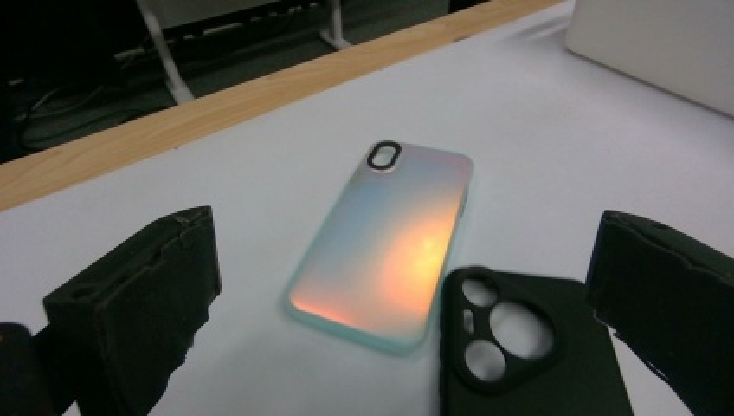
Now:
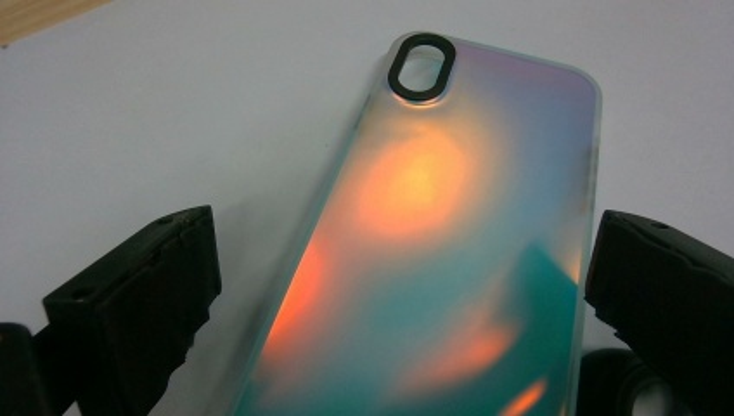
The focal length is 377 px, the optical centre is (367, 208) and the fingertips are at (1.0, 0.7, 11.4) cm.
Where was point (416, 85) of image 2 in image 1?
[380, 163]
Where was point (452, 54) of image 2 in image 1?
[399, 149]
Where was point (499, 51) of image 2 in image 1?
[424, 147]
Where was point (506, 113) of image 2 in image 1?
[423, 175]
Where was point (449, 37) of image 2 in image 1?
[399, 142]
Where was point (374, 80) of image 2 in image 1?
[360, 162]
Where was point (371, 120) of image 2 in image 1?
[357, 179]
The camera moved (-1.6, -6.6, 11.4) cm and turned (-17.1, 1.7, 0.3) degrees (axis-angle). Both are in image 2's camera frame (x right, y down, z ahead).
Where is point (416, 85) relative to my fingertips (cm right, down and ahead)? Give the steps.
Same point in image 1: (380, 163)
Lens distortion: small
Without the rotation = (380, 163) rotated by (17.1, -1.7, -0.3) degrees = (369, 41)
Parallax in x = 369 - 416 = -47 px
Pixels from centre = 369 - 367 = 2 px
Depth = (focal length * move right - pixels from centre * move ahead) / parallax = (377 * (-1.6) - 2 * 11.4) / (-47) = (-603.2 - 22.8) / (-47) = -626 / (-47) = 13.3 cm
Right of the camera = (x - centre x) * depth / focal length = (416 - 367) * 13.3 / 377 = 1.7 cm
Down from the camera = (y - centre y) * depth / focal length = (85 - 208) * 13.3 / 377 = -4.3 cm
Offset = (right, down, depth) - fingertips = (1.7, -4.3, 13.3) - (1.0, 0.7, 11.4) = (0.7, -5.0, 1.9) cm
Between the fingers? no
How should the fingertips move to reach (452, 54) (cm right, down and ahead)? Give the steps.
Same point in image 1: (399, 149)
Lens distortion: small
Without the rotation = (399, 149) rotated by (17.1, -1.7, -0.3) degrees = (390, 24)
Parallax in x = 390 - 452 = -62 px
Pixels from centre = 390 - 367 = 23 px
Depth = (focal length * move right - pixels from centre * move ahead) / parallax = (377 * (-1.6) - 23 * 11.4) / (-62) = (-603.2 - 262.2) / (-62) = -865.4 / (-62) = 14.0 cm
Right of the camera = (x - centre x) * depth / focal length = (452 - 367) * 14.0 / 377 = 3.2 cm
Down from the camera = (y - centre y) * depth / focal length = (54 - 208) * 14.0 / 377 = -5.7 cm
Offset = (right, down, depth) - fingertips = (3.2, -5.7, 14.0) - (1.0, 0.7, 11.4) = (2.2, -6.4, 2.6) cm
Between the fingers? no
